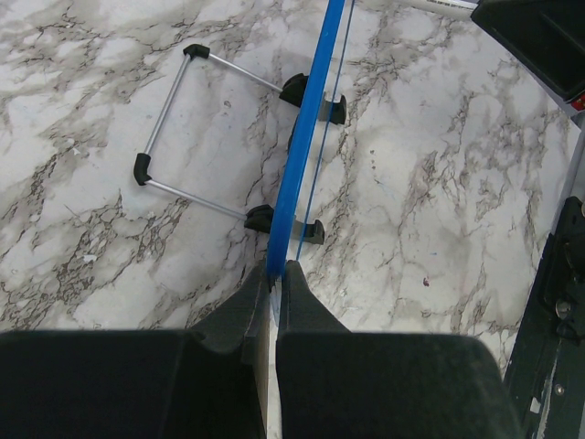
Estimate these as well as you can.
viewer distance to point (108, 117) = 30 cm
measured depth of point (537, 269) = 46 cm
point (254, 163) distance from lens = 34 cm
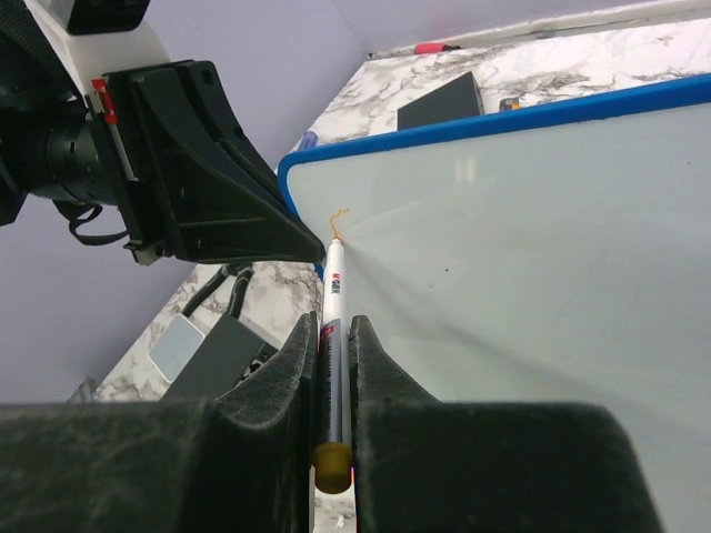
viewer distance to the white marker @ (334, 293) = 17 cm
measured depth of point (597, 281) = 15 cm
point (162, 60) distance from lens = 23 cm
